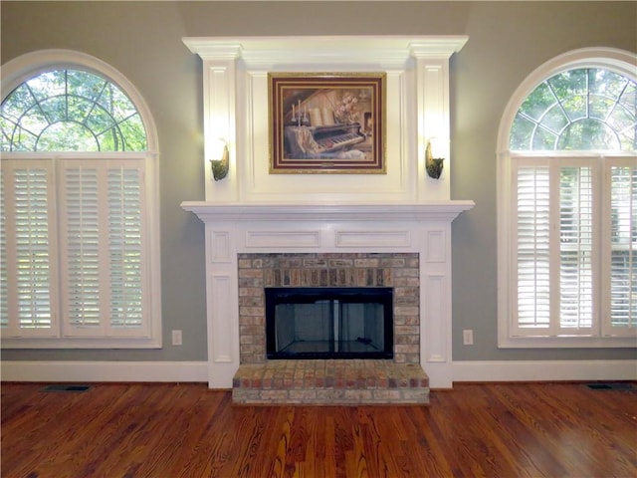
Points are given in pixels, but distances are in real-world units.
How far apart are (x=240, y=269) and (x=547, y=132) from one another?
273 cm

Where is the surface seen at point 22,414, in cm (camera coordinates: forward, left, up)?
(290, 206, -122)

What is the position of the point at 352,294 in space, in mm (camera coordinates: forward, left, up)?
(3371, -278, -447)

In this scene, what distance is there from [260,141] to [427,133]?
51.4 inches

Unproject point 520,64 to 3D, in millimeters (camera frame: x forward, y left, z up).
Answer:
(3295, -1594, 1381)

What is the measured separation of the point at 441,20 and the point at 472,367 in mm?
2770

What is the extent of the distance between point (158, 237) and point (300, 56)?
182 cm

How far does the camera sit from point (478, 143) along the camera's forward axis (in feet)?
10.9

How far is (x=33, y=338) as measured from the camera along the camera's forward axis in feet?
11.2

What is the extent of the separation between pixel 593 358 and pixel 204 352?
3184 millimetres

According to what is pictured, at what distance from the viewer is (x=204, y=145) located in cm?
326

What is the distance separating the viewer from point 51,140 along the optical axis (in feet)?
11.3

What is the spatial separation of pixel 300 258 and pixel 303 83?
4.55ft

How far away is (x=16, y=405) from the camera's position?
304 cm

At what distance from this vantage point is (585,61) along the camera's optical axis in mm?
3336

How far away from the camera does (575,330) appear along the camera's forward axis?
3.35 meters

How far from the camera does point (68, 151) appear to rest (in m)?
3.39

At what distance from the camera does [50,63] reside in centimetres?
338
